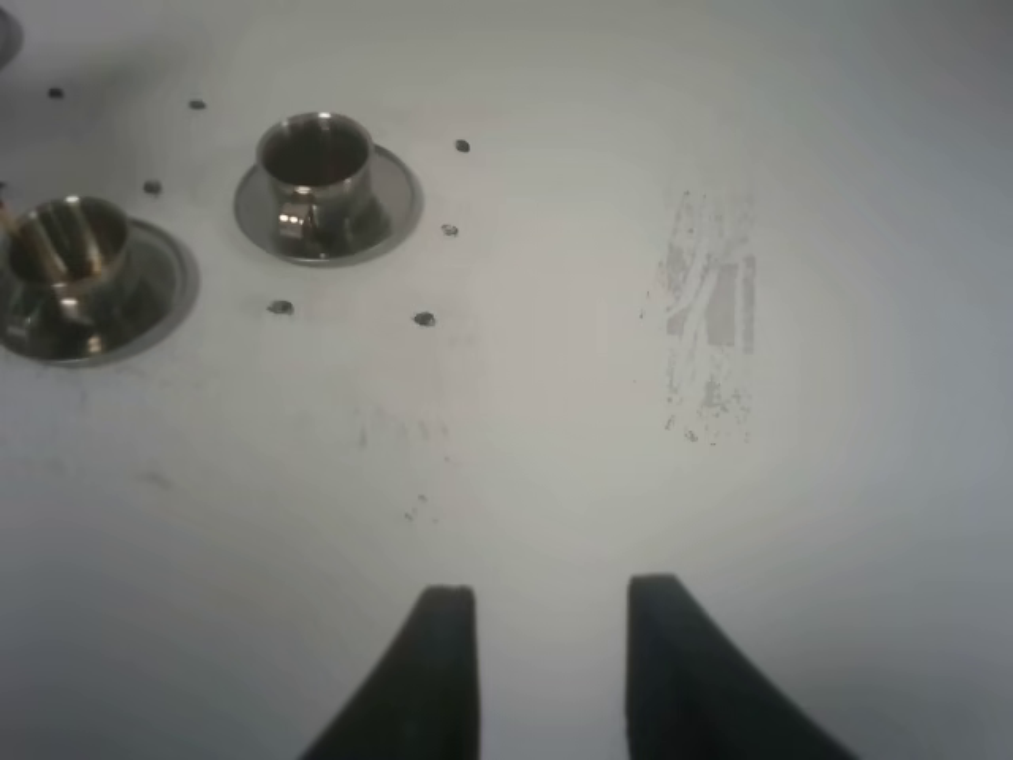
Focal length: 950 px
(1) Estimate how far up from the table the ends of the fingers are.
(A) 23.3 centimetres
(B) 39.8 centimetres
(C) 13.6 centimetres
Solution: A
